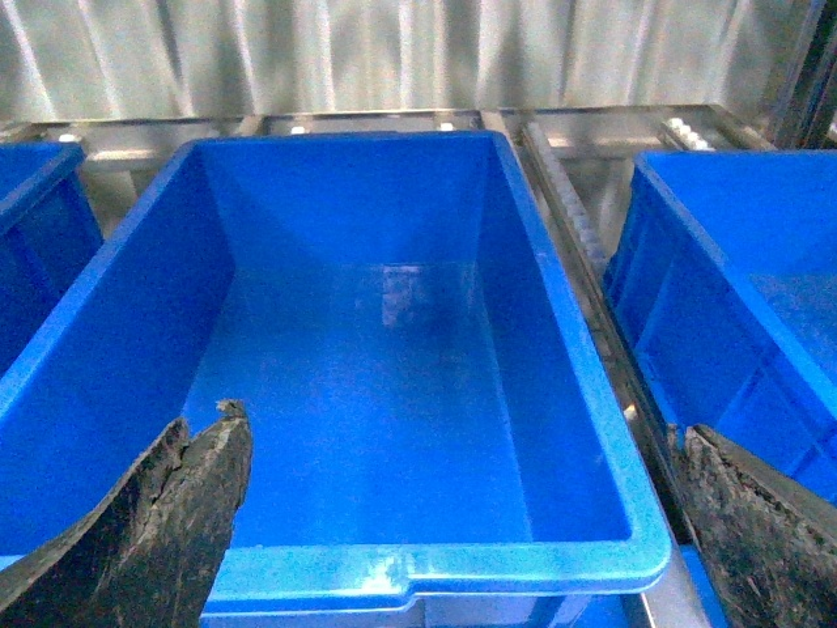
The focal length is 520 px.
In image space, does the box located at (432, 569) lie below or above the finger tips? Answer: Below
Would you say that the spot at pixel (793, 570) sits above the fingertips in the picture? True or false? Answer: False
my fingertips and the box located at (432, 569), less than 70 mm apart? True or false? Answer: False
